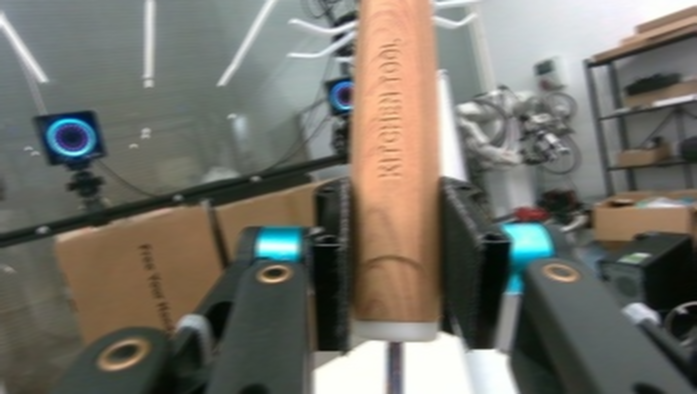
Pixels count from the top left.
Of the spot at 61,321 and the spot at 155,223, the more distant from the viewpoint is the spot at 61,321.
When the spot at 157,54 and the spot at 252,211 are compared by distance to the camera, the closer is the spot at 252,211.
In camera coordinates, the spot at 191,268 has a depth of 1.87 m.
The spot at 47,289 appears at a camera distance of 2.10 m.
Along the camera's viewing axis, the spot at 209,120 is 2.63 m out.
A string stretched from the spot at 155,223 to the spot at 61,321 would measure 0.91 m.
